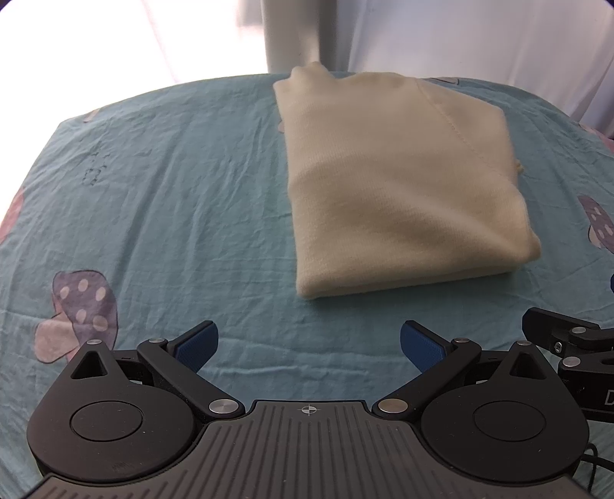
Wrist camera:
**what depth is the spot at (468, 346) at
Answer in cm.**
around 9 centimeters

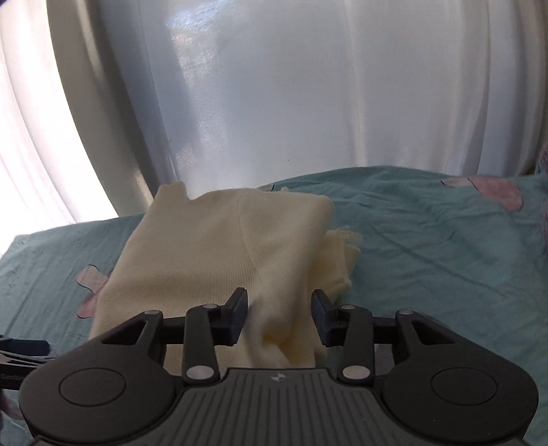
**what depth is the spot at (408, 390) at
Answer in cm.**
around 4 centimeters

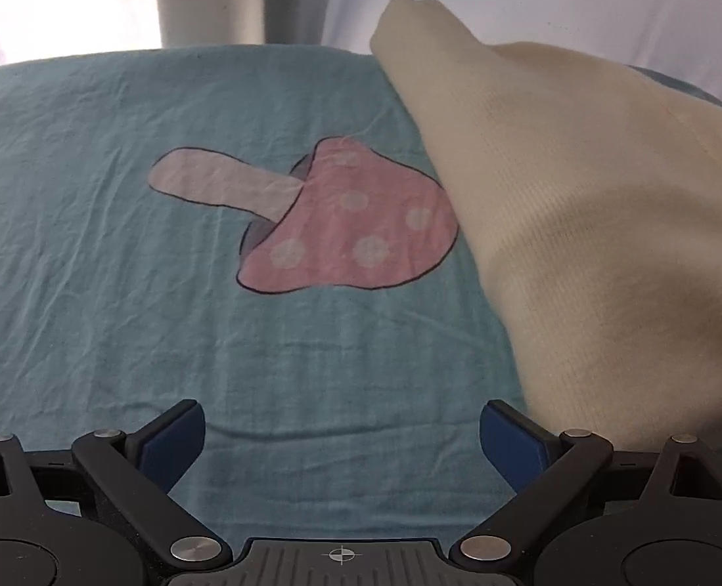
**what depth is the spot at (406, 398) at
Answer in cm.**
around 18 centimeters

